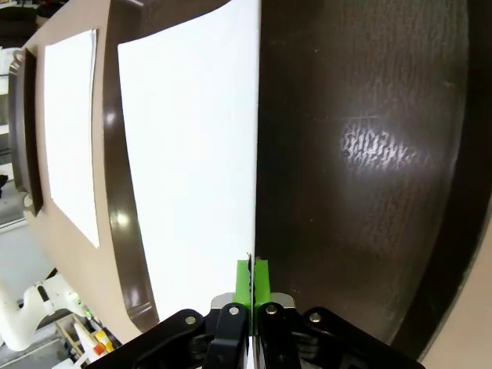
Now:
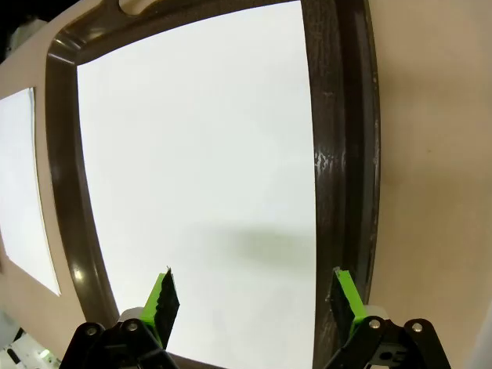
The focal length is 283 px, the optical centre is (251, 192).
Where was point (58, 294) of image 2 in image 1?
[96, 246]
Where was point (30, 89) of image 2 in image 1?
[92, 31]
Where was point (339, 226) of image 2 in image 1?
[429, 245]
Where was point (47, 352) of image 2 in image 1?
[77, 295]
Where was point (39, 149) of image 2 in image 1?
[96, 94]
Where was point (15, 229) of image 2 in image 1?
[62, 172]
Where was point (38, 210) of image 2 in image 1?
[88, 157]
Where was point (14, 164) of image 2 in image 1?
[69, 107]
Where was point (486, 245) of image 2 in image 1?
out of view
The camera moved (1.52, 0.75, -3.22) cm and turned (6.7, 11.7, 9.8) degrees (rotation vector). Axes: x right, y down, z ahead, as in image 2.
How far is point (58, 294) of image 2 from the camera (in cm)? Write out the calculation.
Match in image 1: (96, 246)
Lens distortion: too large to triangulate
Depth ~ 33.7 cm
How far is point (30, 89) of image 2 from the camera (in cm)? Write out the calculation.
Match in image 1: (92, 31)
Lens distortion: too large to triangulate
Depth ~ 27.0 cm
